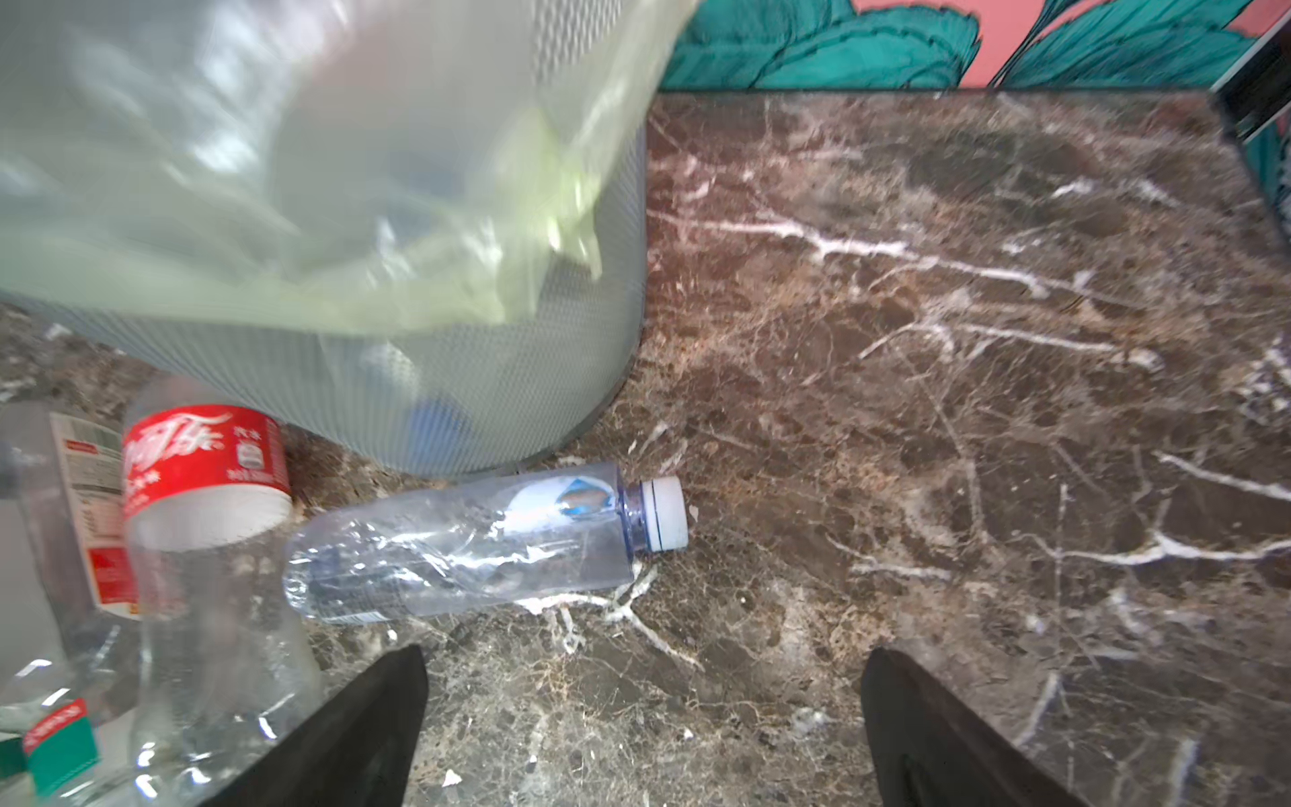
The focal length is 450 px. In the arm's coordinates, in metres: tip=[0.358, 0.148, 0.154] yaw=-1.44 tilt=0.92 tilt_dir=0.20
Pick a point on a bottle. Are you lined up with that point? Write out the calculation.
Bottle: pixel (504, 539)
Going straight down, the gripper lands at: (662, 661)
Error right in the image ≈ -0.065 m
Error up in the image ≈ 0.046 m
Image right, in the arm's axes = (cos(yaw), sin(yaw)) = (cos(-1.44), sin(-1.44)) = (0.130, -0.991)
Image up, in the arm's axes = (-sin(yaw), cos(yaw)) = (0.991, 0.130)
Move = error right · image right + error up · image up = -0.065 · (0.130, -0.991) + 0.046 · (0.991, 0.130) = (0.037, 0.070) m
Goal = tip + move = (0.358, 0.148) + (0.037, 0.070) = (0.395, 0.218) m
Distance to move = √(0.037² + 0.070²) = 0.079 m
Lined up (within 0.02 m)? 0.079 ≥ 0.02, so no
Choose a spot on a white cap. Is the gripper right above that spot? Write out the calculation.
White cap: pixel (661, 491)
Going straight down, the gripper lands at: (662, 661)
Error right in the image ≈ 0.004 m
Error up in the image ≈ 0.066 m
Image right, in the arm's axes = (cos(yaw), sin(yaw)) = (cos(-1.44), sin(-1.44)) = (0.130, -0.991)
Image up, in the arm's axes = (-sin(yaw), cos(yaw)) = (0.991, 0.130)
Move = error right · image right + error up · image up = 0.004 · (0.130, -0.991) + 0.066 · (0.991, 0.130) = (0.066, 0.005) m
Goal = tip + move = (0.358, 0.148) + (0.066, 0.005) = (0.424, 0.153) m
Distance to move = √(0.066² + 0.005²) = 0.066 m
Lined up (within 0.02 m)? 0.066 ≥ 0.02, so no
